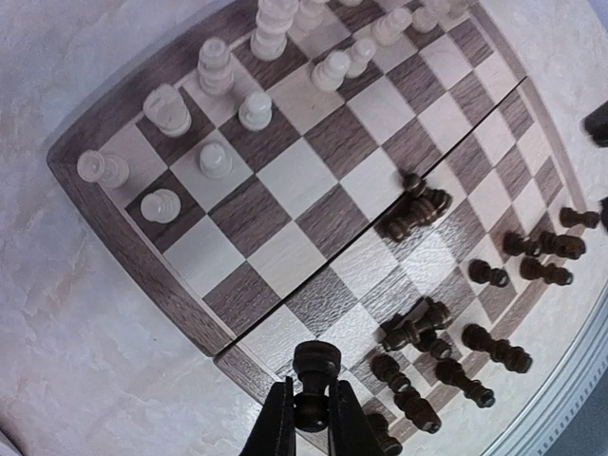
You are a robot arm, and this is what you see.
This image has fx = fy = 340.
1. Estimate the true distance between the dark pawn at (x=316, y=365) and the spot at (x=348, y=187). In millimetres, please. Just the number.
103
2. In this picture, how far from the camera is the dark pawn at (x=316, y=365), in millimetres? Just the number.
93
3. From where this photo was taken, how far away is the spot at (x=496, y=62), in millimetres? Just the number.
188
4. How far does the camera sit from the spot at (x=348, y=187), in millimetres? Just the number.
173
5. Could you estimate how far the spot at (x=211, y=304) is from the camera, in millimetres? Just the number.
164
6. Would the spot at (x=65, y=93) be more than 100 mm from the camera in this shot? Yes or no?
Yes
